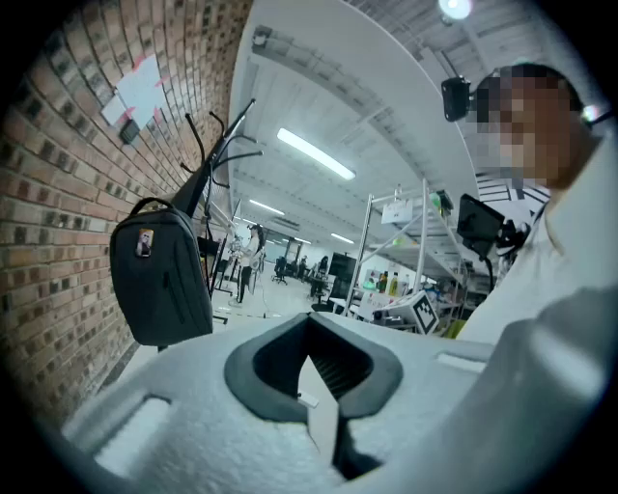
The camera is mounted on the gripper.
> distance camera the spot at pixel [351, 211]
407.3cm
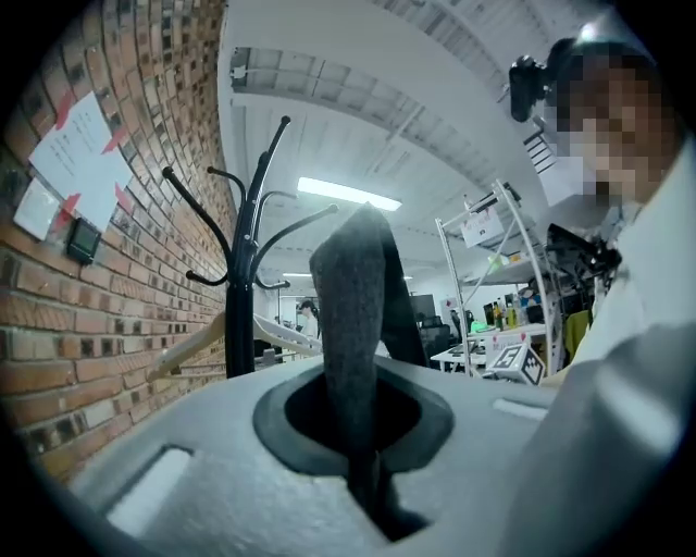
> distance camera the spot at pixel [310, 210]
242.2cm
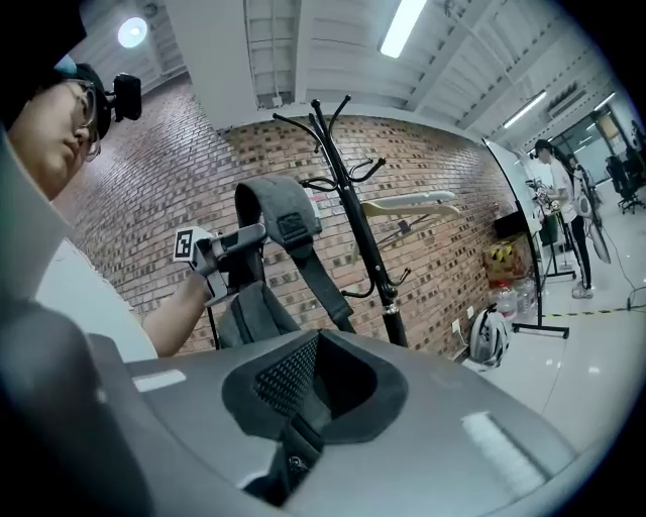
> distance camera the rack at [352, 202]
42.5cm
